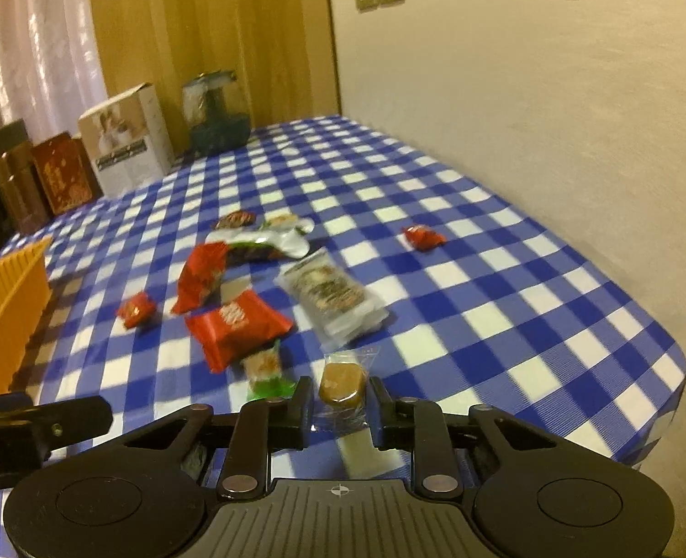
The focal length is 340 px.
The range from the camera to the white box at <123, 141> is 48.8 cm.
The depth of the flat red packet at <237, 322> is 21.1 cm.
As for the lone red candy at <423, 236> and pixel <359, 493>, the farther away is the lone red candy at <423, 236>.
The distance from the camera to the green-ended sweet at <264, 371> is 19.3 cm.
